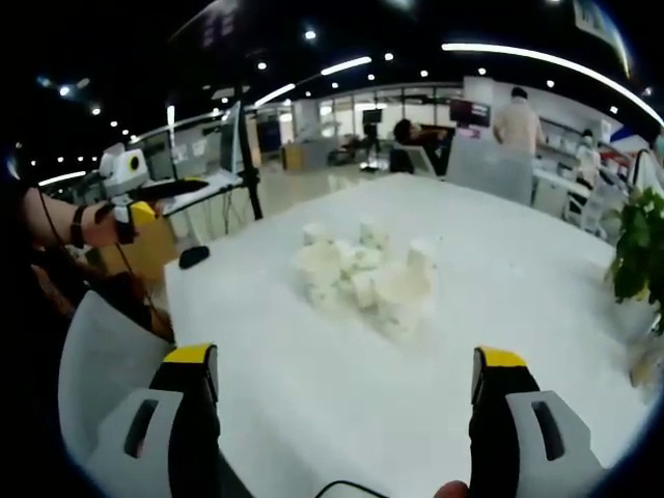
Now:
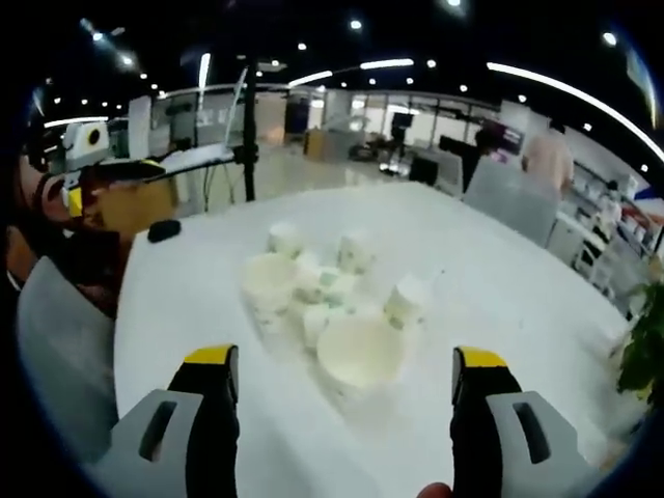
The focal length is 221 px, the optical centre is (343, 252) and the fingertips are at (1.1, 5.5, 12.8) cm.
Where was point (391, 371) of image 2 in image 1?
[426, 293]
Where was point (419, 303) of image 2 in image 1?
[430, 255]
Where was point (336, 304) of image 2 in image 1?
[372, 268]
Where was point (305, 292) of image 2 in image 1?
[344, 270]
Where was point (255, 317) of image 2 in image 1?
[312, 296]
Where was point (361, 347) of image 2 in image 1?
[402, 283]
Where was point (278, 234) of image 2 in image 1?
[310, 232]
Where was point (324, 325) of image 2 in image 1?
[370, 282]
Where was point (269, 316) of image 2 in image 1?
[325, 290]
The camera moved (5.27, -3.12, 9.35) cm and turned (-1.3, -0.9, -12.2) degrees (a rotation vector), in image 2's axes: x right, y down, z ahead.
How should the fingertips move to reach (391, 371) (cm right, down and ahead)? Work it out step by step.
Match in image 1: (426, 293)
Lens distortion: too large to triangulate
Estimated depth ≈ 15.7 cm
Right of the camera ≈ 3.9 cm
Down from the camera ≈ 9.7 cm
Offset = (right, down, depth) - fingertips = (3.9, 9.7, 15.7) - (1.1, 5.5, 12.8) = (2.8, 4.2, 2.9) cm
Between the fingers? no
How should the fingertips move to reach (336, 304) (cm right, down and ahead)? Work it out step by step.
Match in image 1: (372, 268)
Lens distortion: small
With the camera's turn undone = (372, 268) rotated by (1.3, 0.9, 12.2) degrees = (372, 269)
Disparity in x = 372 - 336 = 36 px
Pixels from centre = 372 - 343 = 29 px
Depth = (focal length · move right - pixels from centre · move ahead) / disparity = (221 · 5.27 - 29 · 9.35) / 36 = (1164.67 - 271.15) / 36 = 893.52 / 36 = 24.8 cm
Right of the camera ≈ -0.7 cm
Down from the camera ≈ 6.0 cm
Offset = (right, down, depth) - fingertips = (-0.7, 6.0, 24.8) - (1.1, 5.5, 12.8) = (-1.8, 0.5, 12.0) cm
Between the fingers? no
